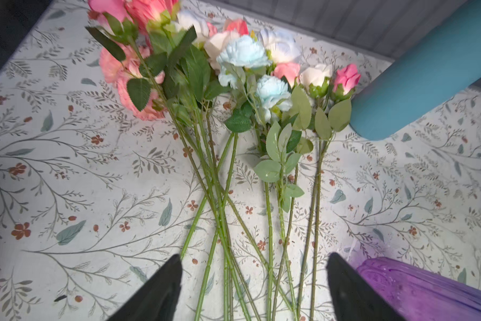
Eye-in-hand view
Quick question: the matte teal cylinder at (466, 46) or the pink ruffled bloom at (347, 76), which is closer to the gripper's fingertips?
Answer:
matte teal cylinder
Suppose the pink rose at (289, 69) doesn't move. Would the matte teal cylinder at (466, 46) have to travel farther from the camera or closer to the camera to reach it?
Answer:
farther
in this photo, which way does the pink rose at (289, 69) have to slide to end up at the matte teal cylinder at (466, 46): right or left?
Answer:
right
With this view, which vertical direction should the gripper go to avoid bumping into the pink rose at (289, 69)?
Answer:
down
